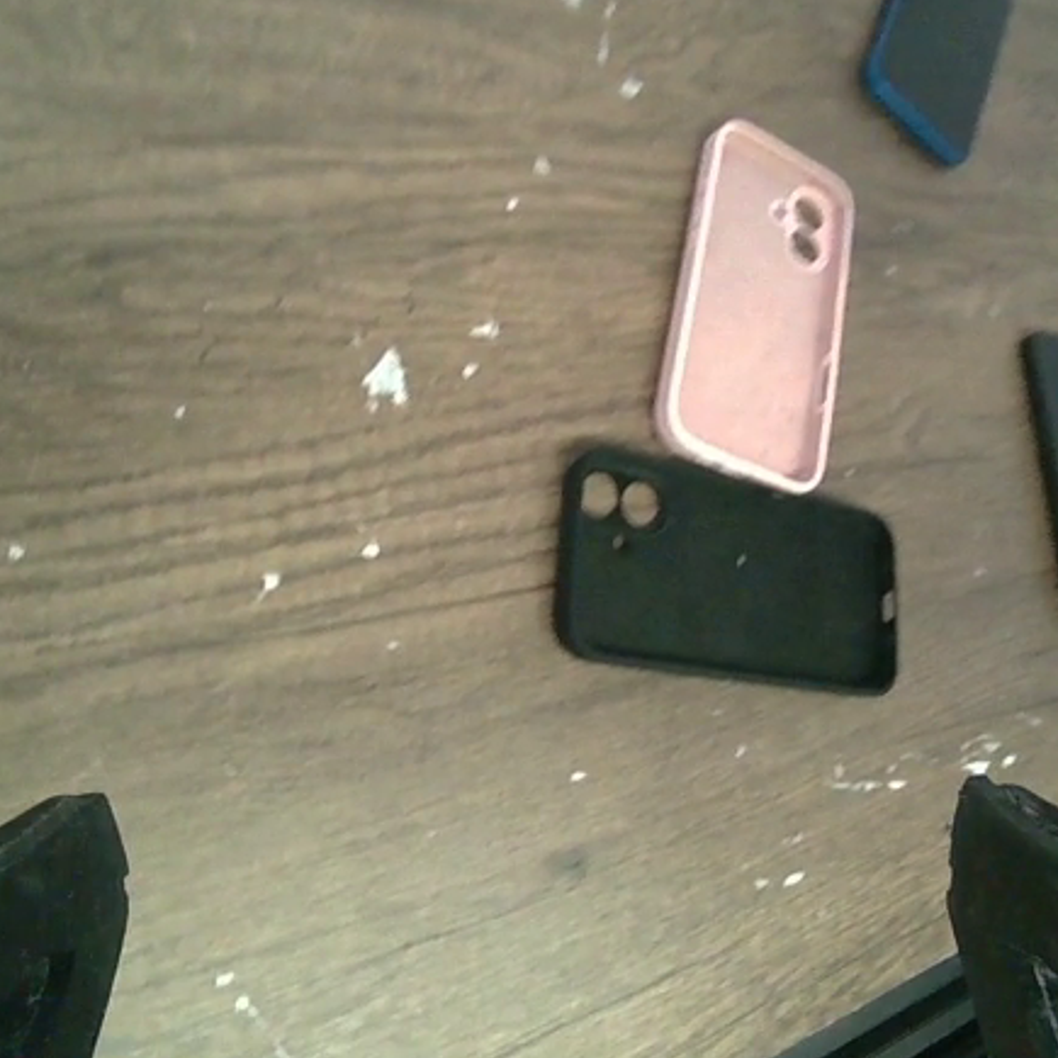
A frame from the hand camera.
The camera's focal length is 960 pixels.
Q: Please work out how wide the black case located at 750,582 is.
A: about 7.6cm
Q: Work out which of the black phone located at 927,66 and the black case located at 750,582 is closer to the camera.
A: the black case
